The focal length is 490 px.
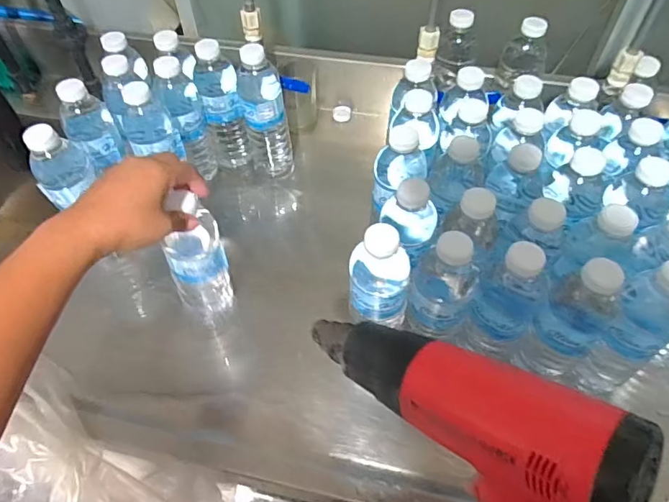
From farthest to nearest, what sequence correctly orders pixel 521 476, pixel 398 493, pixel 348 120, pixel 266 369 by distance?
pixel 348 120, pixel 266 369, pixel 398 493, pixel 521 476

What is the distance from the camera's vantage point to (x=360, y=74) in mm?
823

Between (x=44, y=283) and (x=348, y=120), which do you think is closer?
(x=44, y=283)

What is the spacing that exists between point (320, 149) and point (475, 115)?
367mm

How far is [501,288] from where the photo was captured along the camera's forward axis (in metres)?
0.47

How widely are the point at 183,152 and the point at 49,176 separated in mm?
159

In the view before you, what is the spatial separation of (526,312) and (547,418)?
0.19 m

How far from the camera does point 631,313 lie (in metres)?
0.45

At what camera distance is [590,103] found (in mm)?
565

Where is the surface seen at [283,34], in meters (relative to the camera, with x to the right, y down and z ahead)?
(-0.094, -0.396, 0.884)

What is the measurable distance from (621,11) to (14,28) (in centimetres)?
99.8

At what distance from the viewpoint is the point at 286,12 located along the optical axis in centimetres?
85.2

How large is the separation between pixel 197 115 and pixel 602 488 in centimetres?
60.1

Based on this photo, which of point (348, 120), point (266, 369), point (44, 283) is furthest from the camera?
point (348, 120)

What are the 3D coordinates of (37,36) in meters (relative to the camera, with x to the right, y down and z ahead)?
(-0.549, -0.397, 0.889)

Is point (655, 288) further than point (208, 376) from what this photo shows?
No

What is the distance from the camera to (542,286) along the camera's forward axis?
45.8cm

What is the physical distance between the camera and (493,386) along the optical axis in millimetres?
323

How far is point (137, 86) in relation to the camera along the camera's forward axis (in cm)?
57.2

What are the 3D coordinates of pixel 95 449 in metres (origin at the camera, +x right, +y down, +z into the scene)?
(-0.252, 0.209, 0.522)

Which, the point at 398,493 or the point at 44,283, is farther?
the point at 398,493

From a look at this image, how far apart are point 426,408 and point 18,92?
95.2 centimetres

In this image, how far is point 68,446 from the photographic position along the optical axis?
0.51 metres
